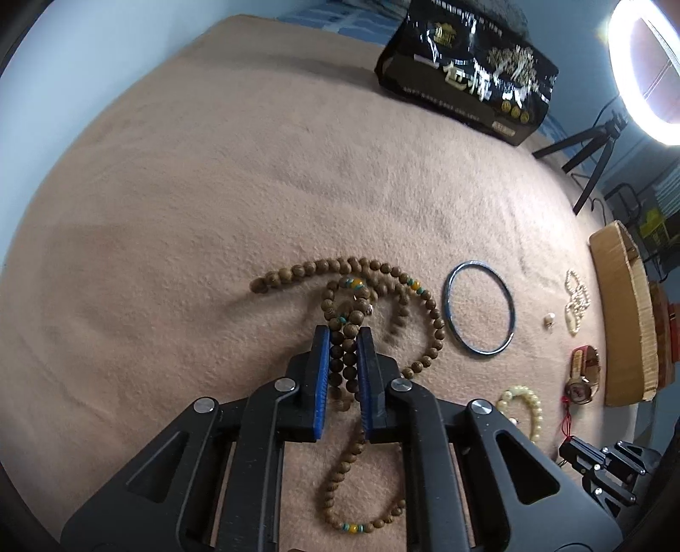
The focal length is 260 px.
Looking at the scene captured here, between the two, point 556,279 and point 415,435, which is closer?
point 415,435

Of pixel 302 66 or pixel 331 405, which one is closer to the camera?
pixel 331 405

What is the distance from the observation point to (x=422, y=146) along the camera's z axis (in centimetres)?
21.9

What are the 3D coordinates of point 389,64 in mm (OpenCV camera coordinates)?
(54, -221, 219)

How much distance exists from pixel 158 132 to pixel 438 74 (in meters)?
0.285

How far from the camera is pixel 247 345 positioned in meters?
0.120

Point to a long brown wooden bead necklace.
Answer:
(383, 271)

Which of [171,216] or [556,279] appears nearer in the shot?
[171,216]

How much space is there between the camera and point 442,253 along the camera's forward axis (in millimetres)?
172

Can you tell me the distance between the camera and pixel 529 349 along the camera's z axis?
159 millimetres

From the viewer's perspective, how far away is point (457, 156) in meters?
0.231

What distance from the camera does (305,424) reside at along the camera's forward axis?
6.3cm

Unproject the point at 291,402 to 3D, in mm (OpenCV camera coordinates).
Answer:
(-15, 41, 71)

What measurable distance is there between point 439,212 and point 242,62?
0.907 feet

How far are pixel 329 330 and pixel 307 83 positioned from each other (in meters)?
0.245

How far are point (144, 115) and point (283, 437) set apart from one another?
26.9cm

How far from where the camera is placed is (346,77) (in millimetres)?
247

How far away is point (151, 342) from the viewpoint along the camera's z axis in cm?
10.6
